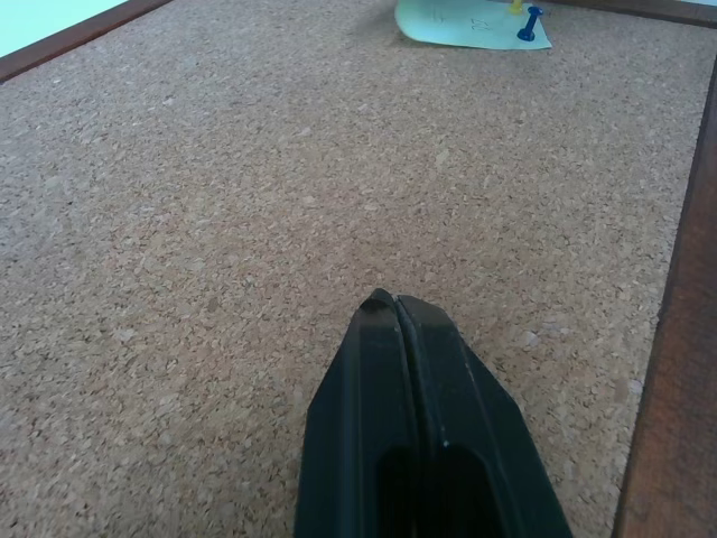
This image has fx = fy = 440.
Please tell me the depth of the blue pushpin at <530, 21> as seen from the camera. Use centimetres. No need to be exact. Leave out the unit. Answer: 19
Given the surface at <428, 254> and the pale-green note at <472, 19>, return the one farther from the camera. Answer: pale-green note at <472, 19>
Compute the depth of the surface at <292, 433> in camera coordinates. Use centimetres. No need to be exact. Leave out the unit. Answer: 9
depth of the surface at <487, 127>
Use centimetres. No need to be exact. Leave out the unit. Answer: 16
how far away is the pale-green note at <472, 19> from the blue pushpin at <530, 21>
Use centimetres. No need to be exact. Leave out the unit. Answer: 3
